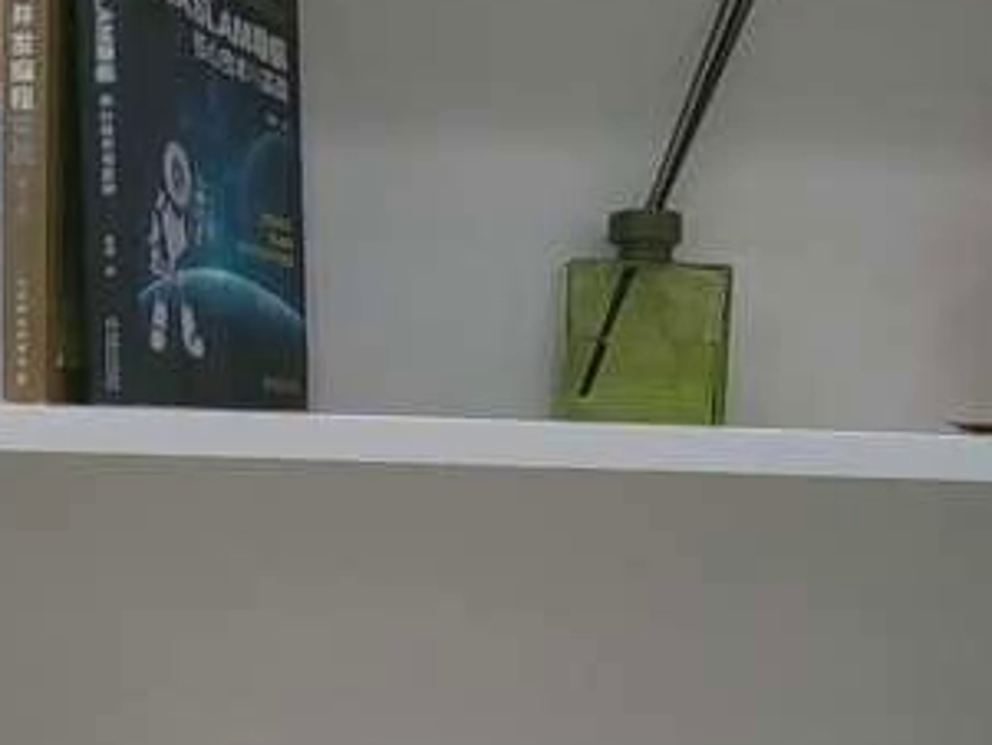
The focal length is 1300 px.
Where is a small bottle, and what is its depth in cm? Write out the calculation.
Pixel: (644, 318)
Opposite edges: (565, 312), (730, 320)
Apparent span = √((730 - 565)² + (320 - 312)²) = 165 px
Actual span ≈ 9.0 cm
Depth = focal length × actual span / apparent span = 1300 × 9.0 / 165 = 70.9 cm
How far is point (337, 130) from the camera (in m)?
0.724
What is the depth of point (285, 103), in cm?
69.7
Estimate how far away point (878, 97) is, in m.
0.735
